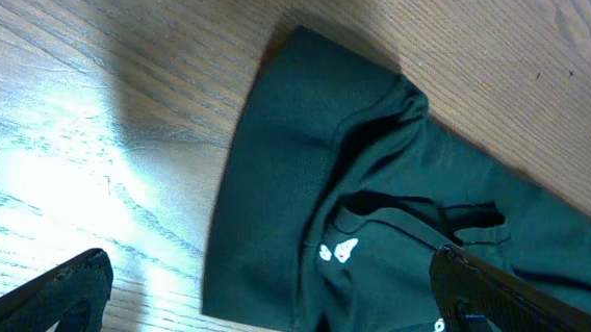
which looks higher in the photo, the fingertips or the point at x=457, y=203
The point at x=457, y=203
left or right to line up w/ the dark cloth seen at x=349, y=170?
Right
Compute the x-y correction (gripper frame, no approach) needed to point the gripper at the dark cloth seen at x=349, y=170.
Right 4.8 cm, then down 3.4 cm
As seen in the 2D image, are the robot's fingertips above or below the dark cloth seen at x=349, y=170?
Below
